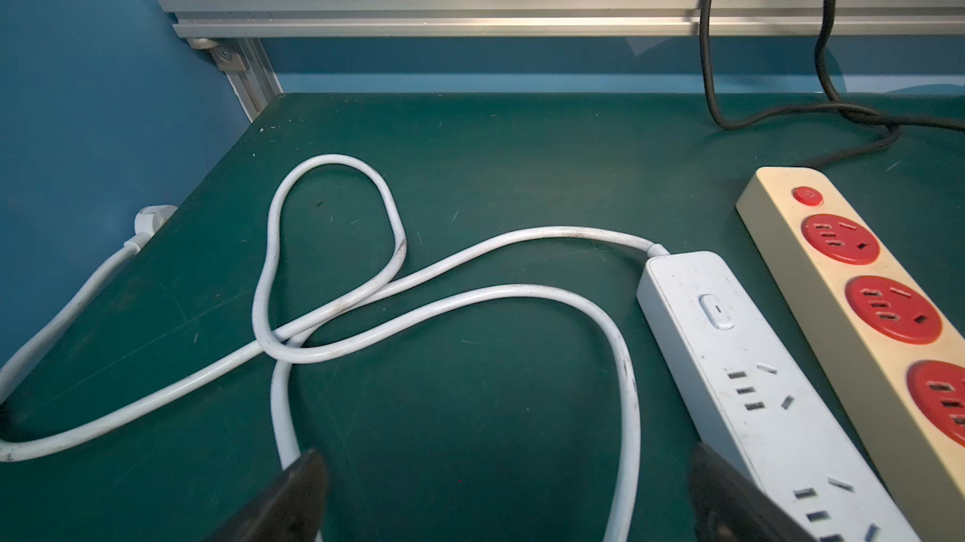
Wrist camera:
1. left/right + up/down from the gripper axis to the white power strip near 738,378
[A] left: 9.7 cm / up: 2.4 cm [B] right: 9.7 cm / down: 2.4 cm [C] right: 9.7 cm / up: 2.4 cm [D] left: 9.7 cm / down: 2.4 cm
B
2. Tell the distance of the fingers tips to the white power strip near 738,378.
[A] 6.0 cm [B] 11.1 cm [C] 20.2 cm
B
